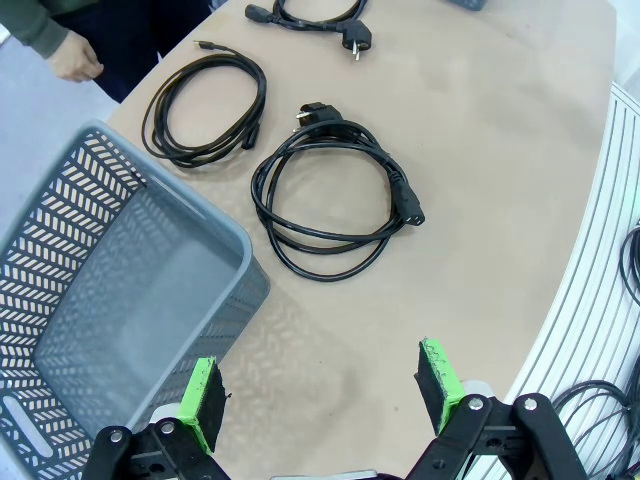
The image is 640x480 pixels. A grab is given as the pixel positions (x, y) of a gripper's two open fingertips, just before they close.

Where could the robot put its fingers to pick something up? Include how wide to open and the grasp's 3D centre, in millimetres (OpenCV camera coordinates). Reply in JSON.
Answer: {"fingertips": [[280, 139], [306, 169]], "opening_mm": 48, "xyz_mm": [-36, -112, 374]}

